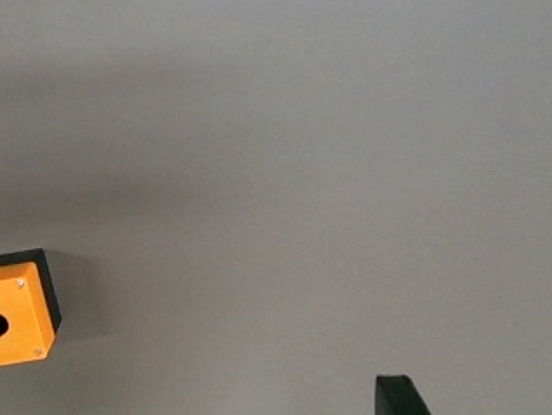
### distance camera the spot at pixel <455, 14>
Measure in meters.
0.572 m.

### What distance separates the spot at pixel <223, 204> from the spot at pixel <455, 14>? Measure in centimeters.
26.0 cm.

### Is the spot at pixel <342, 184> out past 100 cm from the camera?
Nope.

